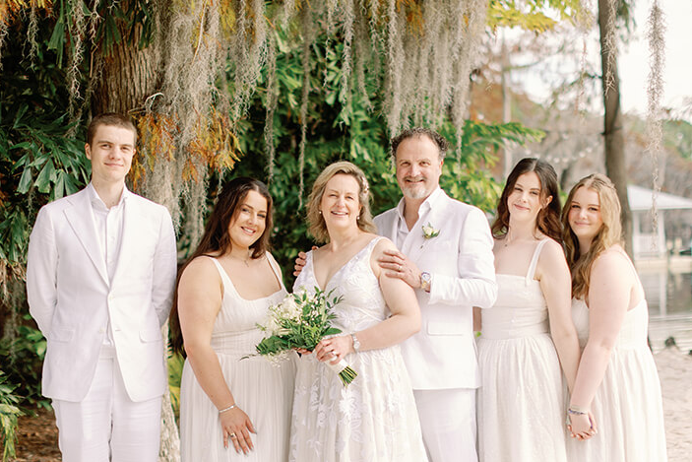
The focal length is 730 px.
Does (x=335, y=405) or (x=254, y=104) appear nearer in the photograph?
(x=335, y=405)

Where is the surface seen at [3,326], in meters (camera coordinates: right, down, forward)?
(-3.20, 0.89, 6.72)

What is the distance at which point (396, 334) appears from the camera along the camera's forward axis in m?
2.77

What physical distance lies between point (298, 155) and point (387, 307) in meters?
3.30

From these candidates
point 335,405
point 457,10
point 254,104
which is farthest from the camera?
point 254,104

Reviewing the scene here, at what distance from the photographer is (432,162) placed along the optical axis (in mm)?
3132

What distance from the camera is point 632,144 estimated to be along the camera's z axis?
3725 centimetres

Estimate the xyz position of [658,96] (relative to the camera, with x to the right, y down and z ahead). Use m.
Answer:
(1.38, -0.60, 3.29)

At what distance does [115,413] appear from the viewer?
2.88m

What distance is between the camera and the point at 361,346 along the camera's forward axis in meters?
2.75

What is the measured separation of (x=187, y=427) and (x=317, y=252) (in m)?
0.89

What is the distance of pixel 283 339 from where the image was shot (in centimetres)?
258

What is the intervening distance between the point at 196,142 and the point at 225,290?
108cm

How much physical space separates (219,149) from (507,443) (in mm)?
2057

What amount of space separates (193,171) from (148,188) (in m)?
0.24

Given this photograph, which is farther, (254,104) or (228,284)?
(254,104)

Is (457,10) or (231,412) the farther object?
(457,10)

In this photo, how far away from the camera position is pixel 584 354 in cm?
297

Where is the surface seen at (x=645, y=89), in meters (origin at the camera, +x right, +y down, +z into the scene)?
(1.34, -0.63, 3.32)

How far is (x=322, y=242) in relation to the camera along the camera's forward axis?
3206 mm

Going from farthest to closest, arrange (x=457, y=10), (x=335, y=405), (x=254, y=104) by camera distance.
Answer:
(x=254, y=104) > (x=457, y=10) > (x=335, y=405)

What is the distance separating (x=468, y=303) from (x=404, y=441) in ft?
1.98

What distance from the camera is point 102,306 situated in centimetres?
285
